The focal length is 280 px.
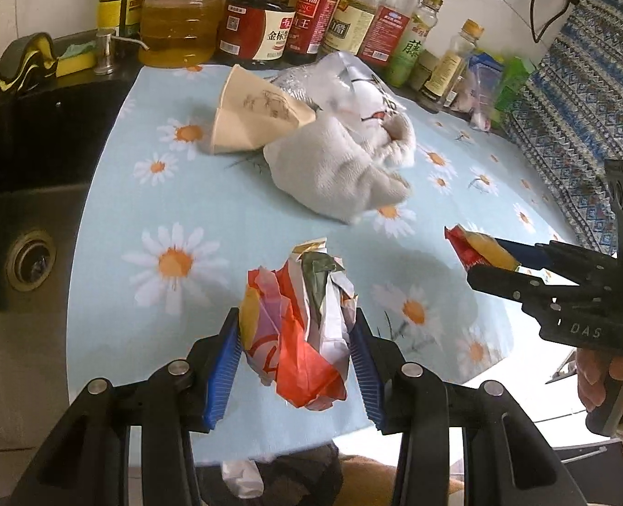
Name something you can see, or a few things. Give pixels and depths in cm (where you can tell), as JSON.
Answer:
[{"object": "dark bin", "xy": [278, 489]}, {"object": "white towel", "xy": [342, 163], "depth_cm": 18.1}, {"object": "daisy-print tablecloth", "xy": [186, 195], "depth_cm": 19.4}, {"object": "flattened paper cup", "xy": [250, 113], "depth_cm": 20.6}, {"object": "black sink", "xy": [7, 195]}]

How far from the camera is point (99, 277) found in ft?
0.465

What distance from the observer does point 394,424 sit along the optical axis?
0.212ft

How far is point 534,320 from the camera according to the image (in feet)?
0.839

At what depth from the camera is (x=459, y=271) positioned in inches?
9.70

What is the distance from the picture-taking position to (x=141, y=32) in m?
0.234

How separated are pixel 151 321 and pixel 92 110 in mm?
332

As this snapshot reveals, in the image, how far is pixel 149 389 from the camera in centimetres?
6.3

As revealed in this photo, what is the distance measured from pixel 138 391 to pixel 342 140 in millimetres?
176

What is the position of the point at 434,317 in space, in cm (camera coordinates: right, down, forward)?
(9.9, 5.2, 21.0)

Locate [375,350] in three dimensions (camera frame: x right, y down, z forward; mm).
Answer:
(22, 33, 90)

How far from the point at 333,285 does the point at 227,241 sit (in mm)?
108

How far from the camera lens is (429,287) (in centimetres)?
22.4

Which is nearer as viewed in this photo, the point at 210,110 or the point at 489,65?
the point at 210,110

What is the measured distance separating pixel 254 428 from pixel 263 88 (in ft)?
0.785

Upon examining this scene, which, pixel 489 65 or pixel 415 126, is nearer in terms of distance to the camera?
pixel 415 126

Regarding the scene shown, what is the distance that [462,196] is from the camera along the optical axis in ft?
1.046

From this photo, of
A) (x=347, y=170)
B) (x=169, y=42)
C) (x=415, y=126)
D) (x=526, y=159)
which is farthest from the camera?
(x=526, y=159)
